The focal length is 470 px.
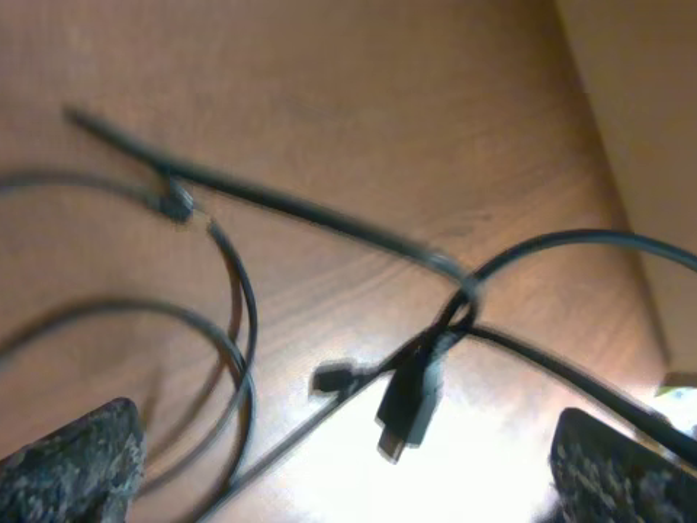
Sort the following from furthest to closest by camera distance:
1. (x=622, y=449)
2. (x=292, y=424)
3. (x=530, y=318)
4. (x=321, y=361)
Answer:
(x=530, y=318), (x=321, y=361), (x=292, y=424), (x=622, y=449)

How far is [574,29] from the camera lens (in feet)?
2.393

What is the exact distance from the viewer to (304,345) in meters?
0.345

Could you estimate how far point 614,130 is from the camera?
73.3cm

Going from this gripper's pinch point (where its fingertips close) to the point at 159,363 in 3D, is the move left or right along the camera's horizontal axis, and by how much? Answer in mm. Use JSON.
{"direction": "left", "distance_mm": 114}

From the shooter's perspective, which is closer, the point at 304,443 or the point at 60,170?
the point at 60,170

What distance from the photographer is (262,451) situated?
310mm

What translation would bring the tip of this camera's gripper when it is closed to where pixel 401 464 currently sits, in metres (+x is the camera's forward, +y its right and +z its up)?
(0.284, 0.042, -0.130)

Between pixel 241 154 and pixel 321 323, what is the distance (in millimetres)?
137

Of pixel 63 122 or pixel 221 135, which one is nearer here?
pixel 63 122

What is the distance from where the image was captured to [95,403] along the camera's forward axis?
0.846 ft

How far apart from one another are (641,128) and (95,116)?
29.21 inches

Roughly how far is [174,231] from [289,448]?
164 millimetres

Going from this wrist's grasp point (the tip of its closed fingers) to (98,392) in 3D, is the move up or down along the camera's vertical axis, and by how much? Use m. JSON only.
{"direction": "down", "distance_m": 0.038}

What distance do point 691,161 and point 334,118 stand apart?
0.580 metres

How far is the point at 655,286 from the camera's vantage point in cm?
75.6

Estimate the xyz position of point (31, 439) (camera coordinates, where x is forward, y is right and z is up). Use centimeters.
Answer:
(23.8, -16.0, -9.0)

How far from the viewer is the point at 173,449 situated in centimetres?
27.7

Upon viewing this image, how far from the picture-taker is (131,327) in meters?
0.276

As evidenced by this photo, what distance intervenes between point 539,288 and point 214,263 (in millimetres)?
397

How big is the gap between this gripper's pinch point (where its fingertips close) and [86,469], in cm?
4.7

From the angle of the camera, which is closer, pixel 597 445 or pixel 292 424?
pixel 597 445

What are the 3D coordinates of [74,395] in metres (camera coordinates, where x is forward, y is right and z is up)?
(0.253, -0.146, -0.072)

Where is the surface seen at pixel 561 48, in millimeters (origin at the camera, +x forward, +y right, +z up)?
(716, 328, 328)

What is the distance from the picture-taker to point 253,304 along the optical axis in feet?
1.066

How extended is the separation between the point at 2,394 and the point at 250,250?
0.160 metres

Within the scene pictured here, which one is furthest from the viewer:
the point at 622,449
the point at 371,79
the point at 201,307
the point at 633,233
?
the point at 633,233
